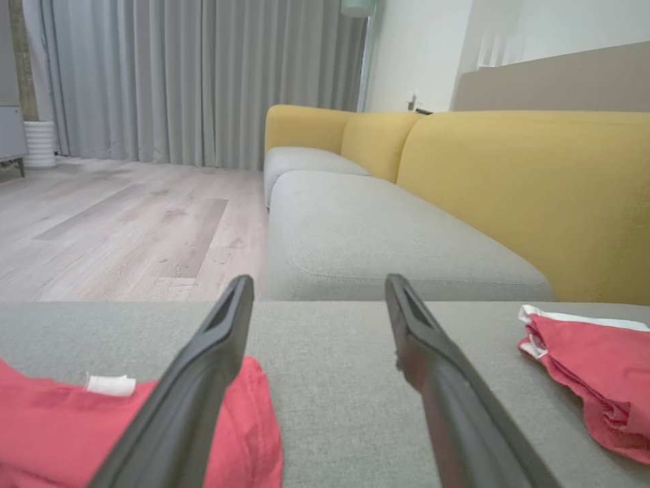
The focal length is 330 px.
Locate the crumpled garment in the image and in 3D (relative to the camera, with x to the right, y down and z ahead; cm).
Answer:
(19, 421), at (-14.6, 8.5, 14.5)

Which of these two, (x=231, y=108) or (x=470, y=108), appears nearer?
(x=470, y=108)

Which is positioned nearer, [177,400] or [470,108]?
[177,400]

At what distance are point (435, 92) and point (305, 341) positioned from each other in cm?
200.9

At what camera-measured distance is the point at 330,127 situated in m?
2.686

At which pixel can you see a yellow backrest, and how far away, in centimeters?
(561,196), 73.8 centimeters

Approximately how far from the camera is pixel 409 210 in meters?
0.926

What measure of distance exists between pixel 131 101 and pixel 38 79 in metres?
0.744

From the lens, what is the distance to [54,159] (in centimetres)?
260.7

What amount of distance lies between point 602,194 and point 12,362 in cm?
91.9

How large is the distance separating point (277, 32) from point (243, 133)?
3.250ft

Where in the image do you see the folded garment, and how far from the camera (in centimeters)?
(629,379), 24.3 centimeters

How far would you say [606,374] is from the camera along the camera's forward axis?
0.247m

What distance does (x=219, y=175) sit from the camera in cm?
304.2

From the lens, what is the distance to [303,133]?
8.890ft

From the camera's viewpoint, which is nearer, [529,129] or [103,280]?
[529,129]

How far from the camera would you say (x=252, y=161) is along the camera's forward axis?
3.540 metres

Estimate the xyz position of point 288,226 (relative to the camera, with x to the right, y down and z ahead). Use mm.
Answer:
(-86, -40, 782)

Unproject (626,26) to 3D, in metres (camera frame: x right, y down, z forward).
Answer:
(0.989, -0.717, 1.071)

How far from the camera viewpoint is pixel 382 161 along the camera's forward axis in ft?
5.935
